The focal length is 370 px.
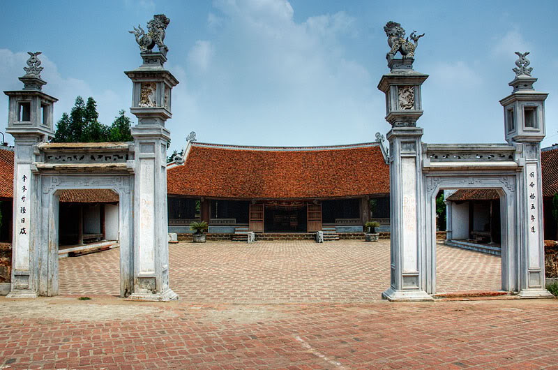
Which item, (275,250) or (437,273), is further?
(275,250)

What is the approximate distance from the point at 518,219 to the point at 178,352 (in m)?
7.29

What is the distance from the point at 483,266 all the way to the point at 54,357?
13.9 m

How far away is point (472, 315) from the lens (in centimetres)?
639

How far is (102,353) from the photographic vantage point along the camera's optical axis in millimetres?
4555

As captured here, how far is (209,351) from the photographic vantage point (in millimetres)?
4648

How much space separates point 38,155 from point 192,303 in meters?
4.55

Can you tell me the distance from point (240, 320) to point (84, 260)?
42.0 feet

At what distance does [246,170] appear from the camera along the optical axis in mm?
26734

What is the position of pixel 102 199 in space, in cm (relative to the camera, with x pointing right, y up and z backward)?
(-921, -74, -1944)

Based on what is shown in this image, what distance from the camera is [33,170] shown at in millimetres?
7836

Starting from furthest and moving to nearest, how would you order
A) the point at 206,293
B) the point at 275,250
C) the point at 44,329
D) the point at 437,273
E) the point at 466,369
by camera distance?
the point at 275,250, the point at 437,273, the point at 206,293, the point at 44,329, the point at 466,369

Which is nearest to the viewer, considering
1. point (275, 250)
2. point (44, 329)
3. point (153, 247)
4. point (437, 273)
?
point (44, 329)

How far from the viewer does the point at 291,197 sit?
24562mm

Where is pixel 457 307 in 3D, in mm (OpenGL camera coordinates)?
(3353, -2303, -7020)

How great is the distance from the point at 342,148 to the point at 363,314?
22.9m

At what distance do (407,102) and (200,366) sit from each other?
6.48 meters

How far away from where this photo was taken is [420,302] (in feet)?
24.6

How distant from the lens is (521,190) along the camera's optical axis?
8.01m

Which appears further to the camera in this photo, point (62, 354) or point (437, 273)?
point (437, 273)

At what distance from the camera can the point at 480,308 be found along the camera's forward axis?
6.89m

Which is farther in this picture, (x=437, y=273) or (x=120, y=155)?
(x=437, y=273)

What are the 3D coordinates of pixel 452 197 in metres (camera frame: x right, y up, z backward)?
(10.06, -0.75, -21.66)
